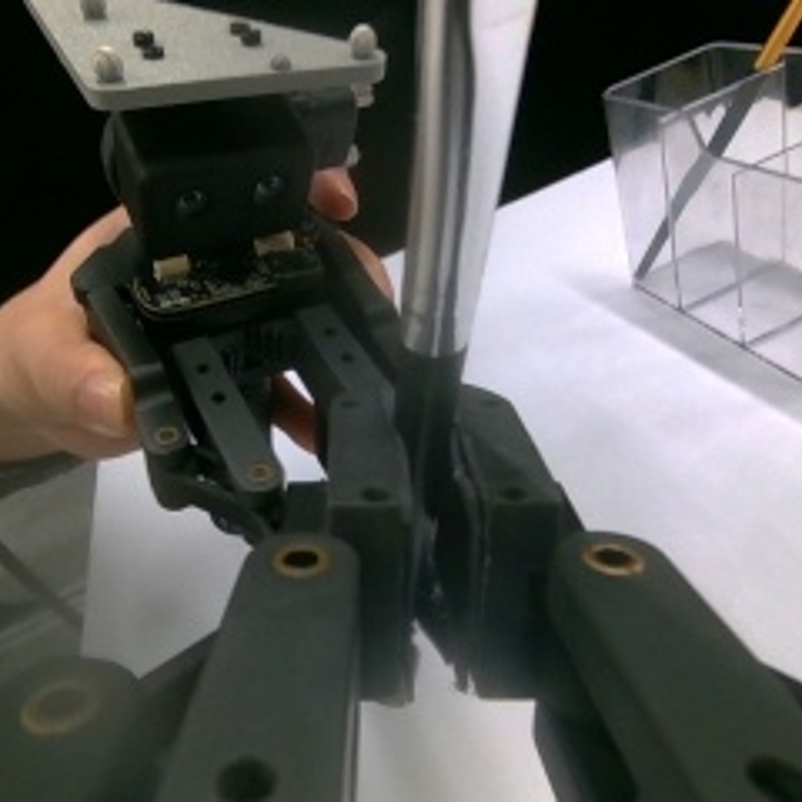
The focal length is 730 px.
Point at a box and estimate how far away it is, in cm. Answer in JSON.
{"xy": [736, 225], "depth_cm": 27.2}
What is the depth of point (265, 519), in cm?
14.7
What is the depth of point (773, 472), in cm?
25.2
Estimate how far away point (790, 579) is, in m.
0.218
